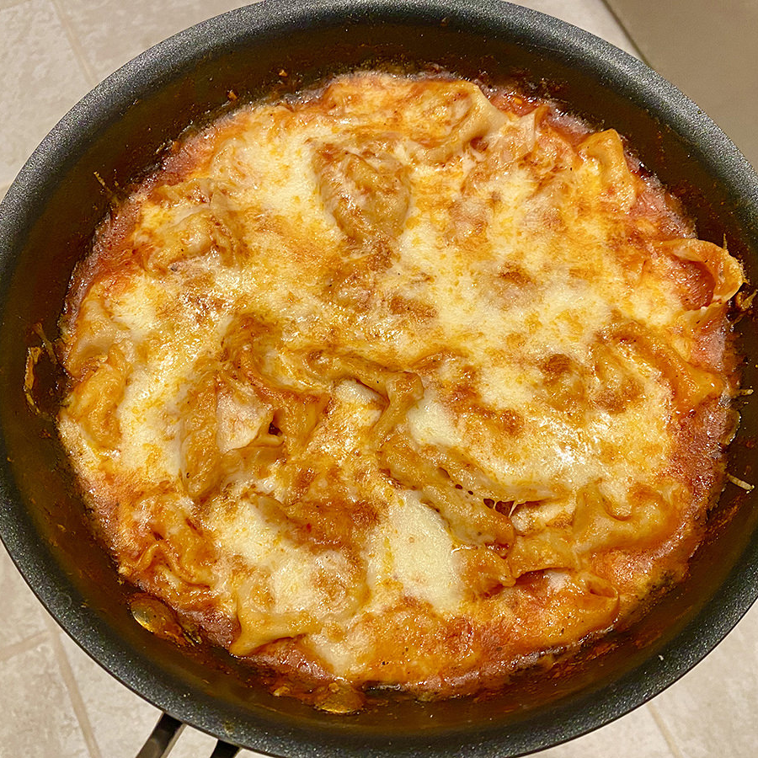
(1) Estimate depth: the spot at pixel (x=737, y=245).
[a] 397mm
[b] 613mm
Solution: a
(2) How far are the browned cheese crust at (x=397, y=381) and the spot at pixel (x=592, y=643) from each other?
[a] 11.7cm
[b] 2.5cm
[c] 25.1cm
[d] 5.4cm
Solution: a
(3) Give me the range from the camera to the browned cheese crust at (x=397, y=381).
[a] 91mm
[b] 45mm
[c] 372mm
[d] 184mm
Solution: c
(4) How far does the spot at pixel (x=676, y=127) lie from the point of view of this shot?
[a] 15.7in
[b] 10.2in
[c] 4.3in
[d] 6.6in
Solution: a
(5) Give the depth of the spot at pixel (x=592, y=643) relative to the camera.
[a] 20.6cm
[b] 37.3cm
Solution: b
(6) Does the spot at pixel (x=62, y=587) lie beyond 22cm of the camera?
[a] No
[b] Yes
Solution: b
